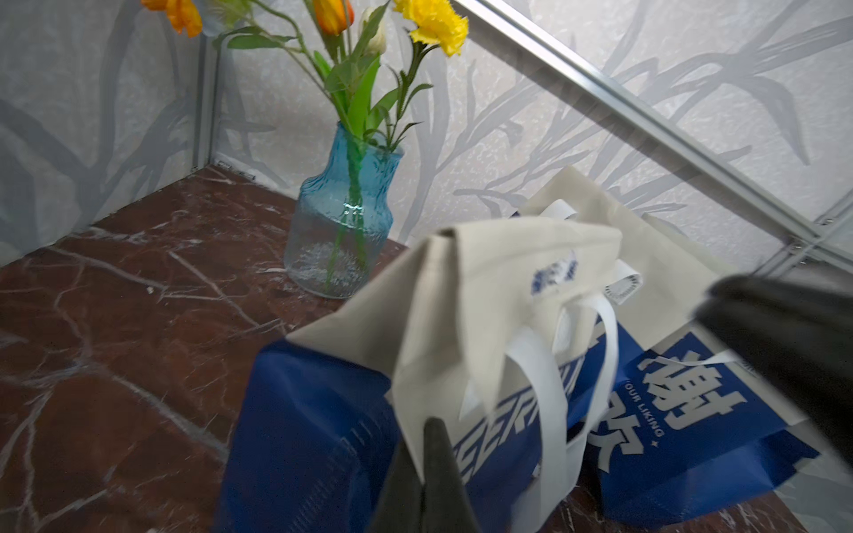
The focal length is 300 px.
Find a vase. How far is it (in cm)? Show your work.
Location: (342, 220)
Opposite edges: (308, 291), (373, 146)
Size in pixels = √((373 − 308)² + (291 − 146)²) = 159 px
True size ≈ 19.1 cm
Depth = focal length × true size ÷ size in pixels = 300 × 19.1 ÷ 159 = 36.0 cm
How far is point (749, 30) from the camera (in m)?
0.489
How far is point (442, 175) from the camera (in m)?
0.589
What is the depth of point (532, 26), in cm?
44.7
